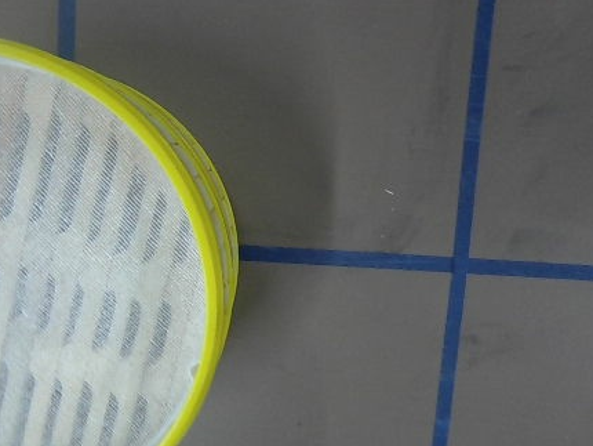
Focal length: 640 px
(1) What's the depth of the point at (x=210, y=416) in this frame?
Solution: about 402 millimeters
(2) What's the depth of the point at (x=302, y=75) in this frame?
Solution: about 377 millimeters
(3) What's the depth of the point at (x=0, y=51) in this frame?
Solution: about 252 millimeters
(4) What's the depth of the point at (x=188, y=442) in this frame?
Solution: about 404 millimeters
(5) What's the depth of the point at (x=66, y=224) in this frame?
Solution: about 296 millimeters
